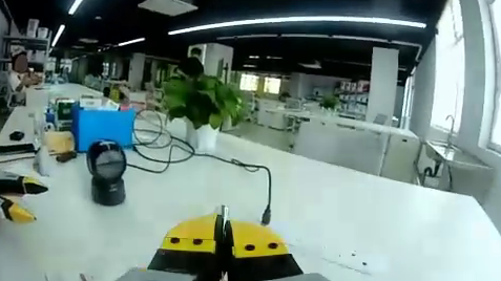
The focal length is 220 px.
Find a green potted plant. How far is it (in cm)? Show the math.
Position in the image: (199, 99)
Edges: (170, 80), (222, 124)
Size in pixels = √((222 - 170)² + (124 - 80)²) = 68 px
Physical size ≈ 27.3 cm
Distance from the camera = focal length · physical size / size in pixels = 220 · 27.3 / 68 = 88.3 cm
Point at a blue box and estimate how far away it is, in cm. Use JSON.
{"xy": [94, 125], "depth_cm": 63.5}
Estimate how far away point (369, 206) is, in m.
0.507
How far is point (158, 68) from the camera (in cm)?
517.6
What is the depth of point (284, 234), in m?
0.391
